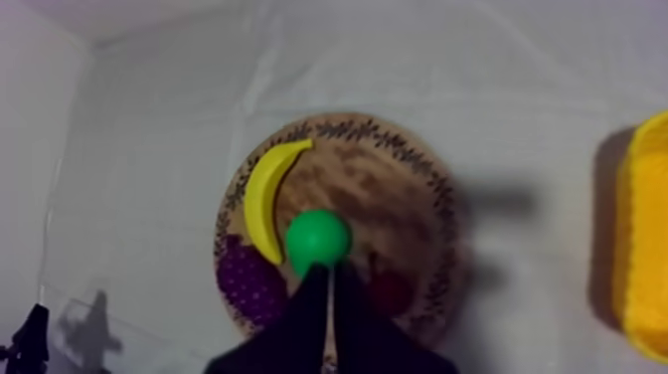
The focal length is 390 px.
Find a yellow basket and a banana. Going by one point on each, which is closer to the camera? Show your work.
Yellow basket: pixel (641, 243), depth ~ 30.4 cm
Banana: pixel (276, 161), depth ~ 43.1 cm
Comparison: 30.4 < 43.1
Closer to the camera: yellow basket
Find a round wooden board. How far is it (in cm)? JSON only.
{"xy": [372, 175], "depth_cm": 42.1}
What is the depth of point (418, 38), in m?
0.439
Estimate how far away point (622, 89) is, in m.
0.343
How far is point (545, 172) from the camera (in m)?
0.359
